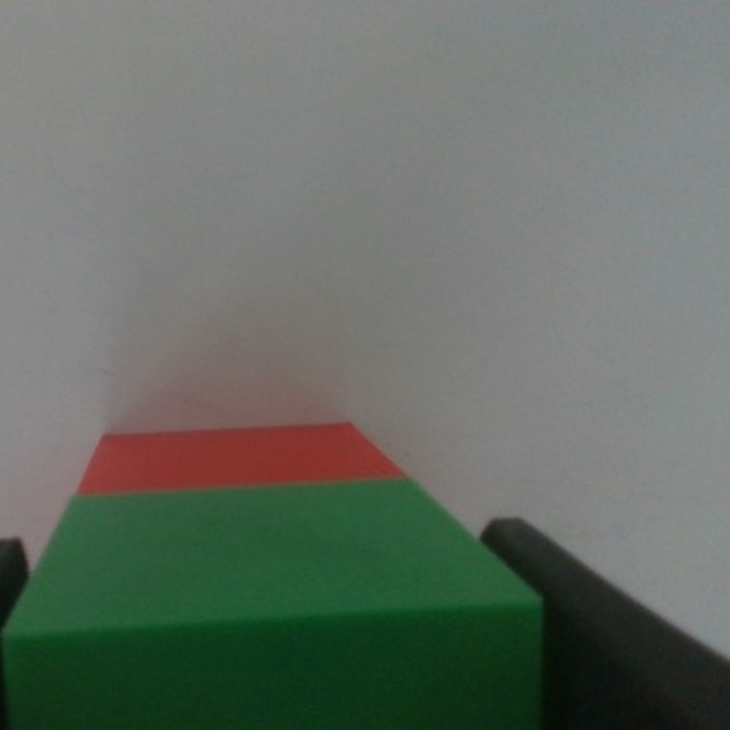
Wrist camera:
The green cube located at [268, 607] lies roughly three centimetres from the fingertips.
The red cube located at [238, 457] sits four centimetres from the gripper's fingertips.
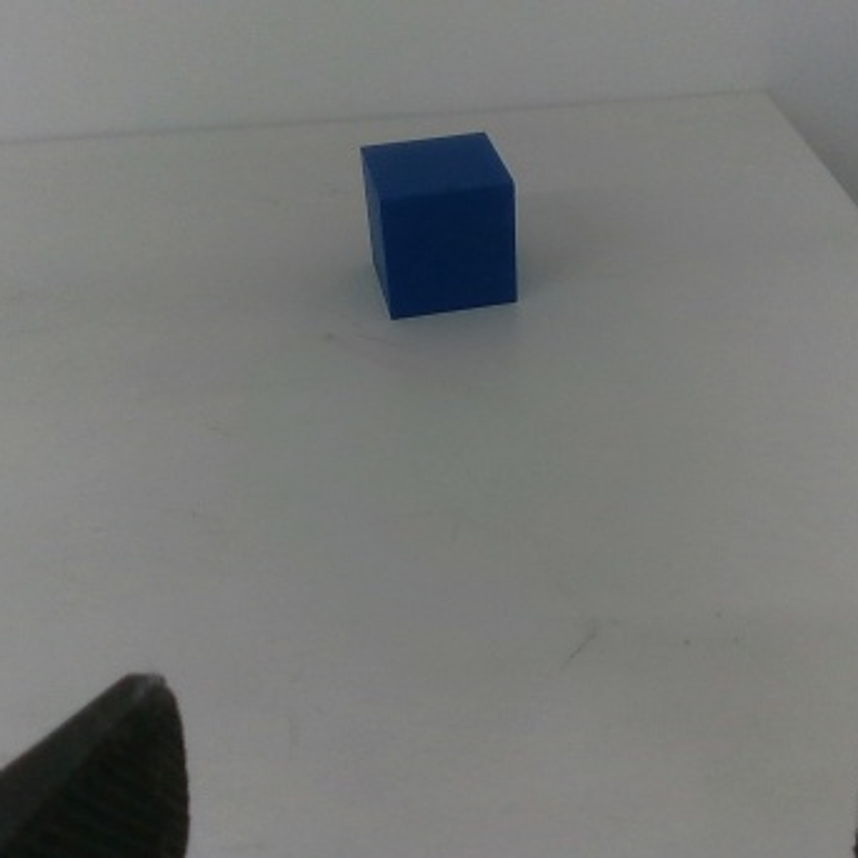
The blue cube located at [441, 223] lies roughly thirty-three centimetres from the fingertips.
